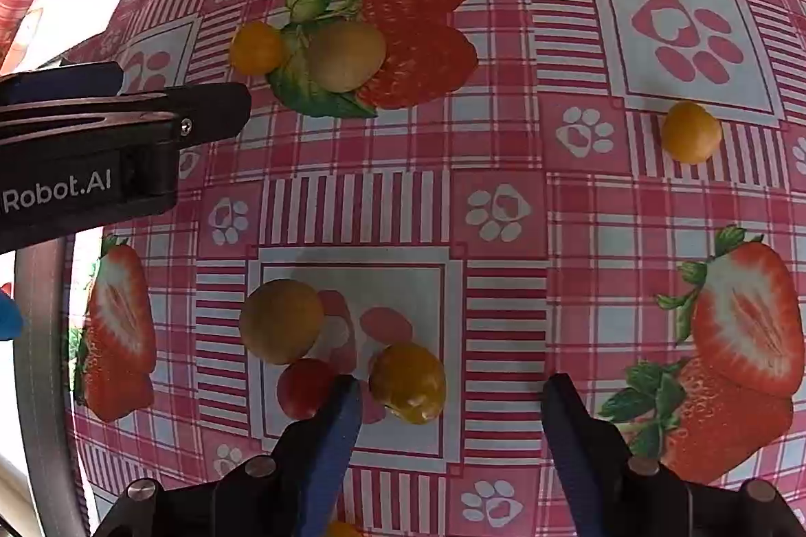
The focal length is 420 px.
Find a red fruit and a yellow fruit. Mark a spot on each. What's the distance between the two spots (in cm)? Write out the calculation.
Red fruit: at (304, 389), depth ≈ 11.8 cm
Yellow fruit: at (407, 382), depth ≈ 11.2 cm
Difference in the image plane ≈ 3.2 cm
Depth difference = 11.8 − 11.2 = 0.6 cm
Straight-line distance = √(difference in the image plane² + depth difference²) = √(3.2² + 0.6²) = 3.3 cm
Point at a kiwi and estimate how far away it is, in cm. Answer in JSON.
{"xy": [280, 322], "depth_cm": 11.3}
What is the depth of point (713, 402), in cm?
11.7
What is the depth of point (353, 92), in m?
0.137
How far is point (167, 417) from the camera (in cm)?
13.9
